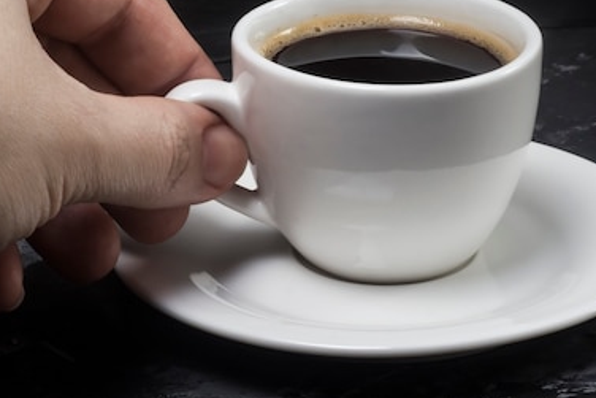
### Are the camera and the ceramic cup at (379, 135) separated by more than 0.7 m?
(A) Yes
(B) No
(B) No

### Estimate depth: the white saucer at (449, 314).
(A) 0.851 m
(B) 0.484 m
(B) 0.484 m

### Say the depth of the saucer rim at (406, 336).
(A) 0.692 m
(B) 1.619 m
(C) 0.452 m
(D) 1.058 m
(C) 0.452 m

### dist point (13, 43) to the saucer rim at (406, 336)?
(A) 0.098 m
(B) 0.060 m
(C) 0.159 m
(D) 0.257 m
(A) 0.098 m

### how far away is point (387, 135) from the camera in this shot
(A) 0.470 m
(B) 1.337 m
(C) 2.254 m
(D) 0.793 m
(A) 0.470 m

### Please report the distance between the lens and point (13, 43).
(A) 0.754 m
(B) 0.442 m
(B) 0.442 m

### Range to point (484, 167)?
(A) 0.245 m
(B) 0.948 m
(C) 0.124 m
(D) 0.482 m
(D) 0.482 m

